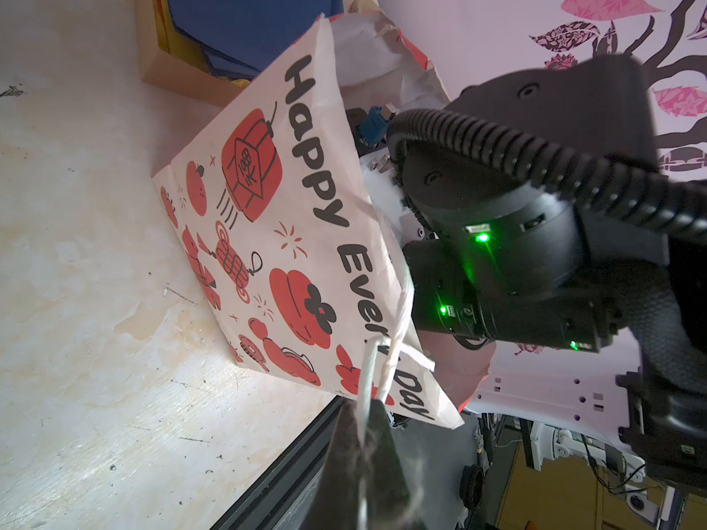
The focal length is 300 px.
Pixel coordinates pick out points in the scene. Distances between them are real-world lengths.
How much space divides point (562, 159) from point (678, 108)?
0.598 m

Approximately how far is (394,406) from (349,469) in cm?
12.5

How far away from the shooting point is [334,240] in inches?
4.92

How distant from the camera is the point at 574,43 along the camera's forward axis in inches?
18.54

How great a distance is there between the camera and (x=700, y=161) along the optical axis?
1.423 feet

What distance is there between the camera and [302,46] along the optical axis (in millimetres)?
111

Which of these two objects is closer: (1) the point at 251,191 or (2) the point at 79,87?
(1) the point at 251,191

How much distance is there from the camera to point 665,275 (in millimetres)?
90

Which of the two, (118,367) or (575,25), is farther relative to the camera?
(575,25)

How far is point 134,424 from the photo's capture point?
27.9cm

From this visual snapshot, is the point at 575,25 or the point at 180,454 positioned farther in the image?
the point at 575,25

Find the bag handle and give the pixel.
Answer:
[368, 367]

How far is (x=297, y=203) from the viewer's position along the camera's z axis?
130 millimetres

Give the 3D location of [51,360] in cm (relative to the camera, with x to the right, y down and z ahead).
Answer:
(-23.8, 7.0, 24.1)

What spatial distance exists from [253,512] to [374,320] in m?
0.358

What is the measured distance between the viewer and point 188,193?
0.696 feet

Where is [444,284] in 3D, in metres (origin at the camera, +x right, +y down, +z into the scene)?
(0.051, 0.010, 0.166)

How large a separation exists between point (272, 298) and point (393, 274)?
0.100 meters
